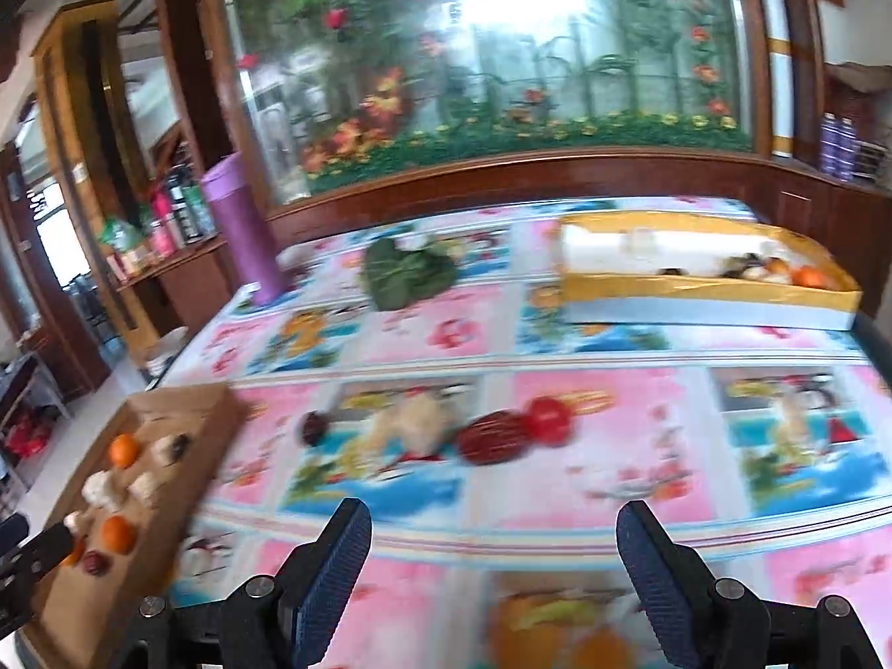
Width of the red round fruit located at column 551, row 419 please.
3.0 centimeters
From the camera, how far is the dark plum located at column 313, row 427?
Its depth is about 27.6 centimeters.
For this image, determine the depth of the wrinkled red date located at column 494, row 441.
Roughly 23.4 centimeters.
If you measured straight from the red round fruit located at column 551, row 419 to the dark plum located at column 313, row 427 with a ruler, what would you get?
My estimate is 17.0 centimeters.
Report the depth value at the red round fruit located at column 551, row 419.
The depth is 23.4 centimeters.
